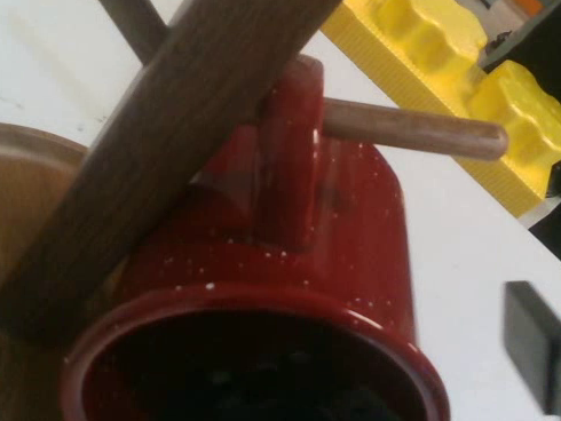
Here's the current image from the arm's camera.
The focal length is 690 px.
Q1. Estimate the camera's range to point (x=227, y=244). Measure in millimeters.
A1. 158 mm from the camera.

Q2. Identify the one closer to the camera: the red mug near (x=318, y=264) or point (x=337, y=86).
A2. That would be the red mug near (x=318, y=264).

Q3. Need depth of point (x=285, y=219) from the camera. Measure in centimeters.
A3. Somewhere near 15.3 cm.

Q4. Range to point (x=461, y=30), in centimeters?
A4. 79.1 cm from the camera.

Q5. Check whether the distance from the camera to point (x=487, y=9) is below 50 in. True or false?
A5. False.

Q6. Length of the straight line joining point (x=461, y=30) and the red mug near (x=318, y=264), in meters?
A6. I get 0.706 m.

